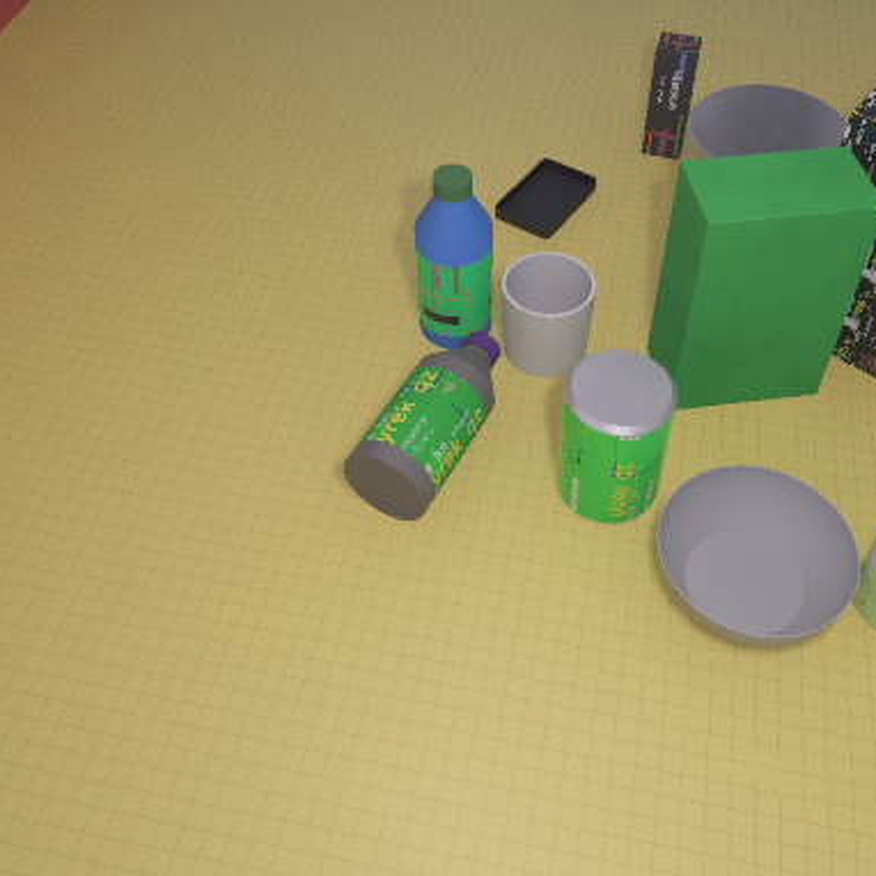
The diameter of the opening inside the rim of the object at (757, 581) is 12.7 centimeters.
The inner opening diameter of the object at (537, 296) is 6.7 centimeters.
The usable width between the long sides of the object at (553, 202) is 5.7 centimeters.
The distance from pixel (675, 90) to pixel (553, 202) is 15.4 centimeters.
